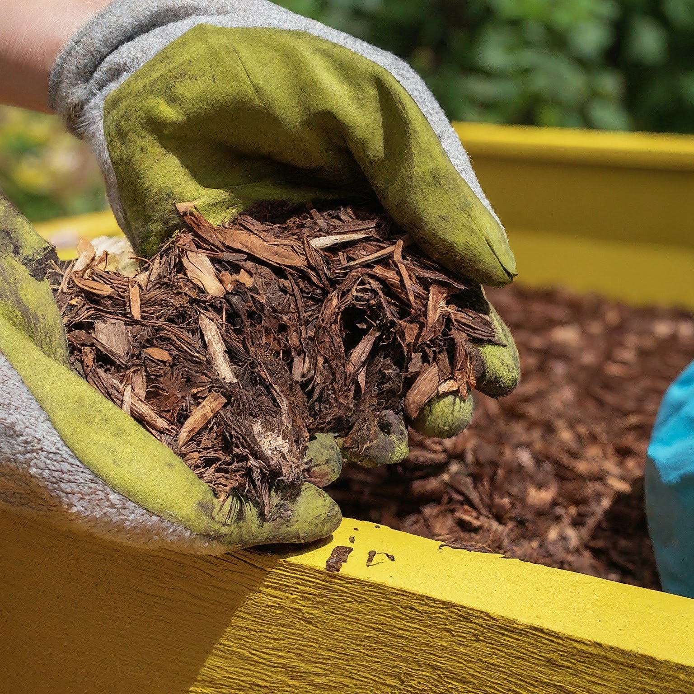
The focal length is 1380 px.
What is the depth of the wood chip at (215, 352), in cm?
41.8
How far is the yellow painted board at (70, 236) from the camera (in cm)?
79.3
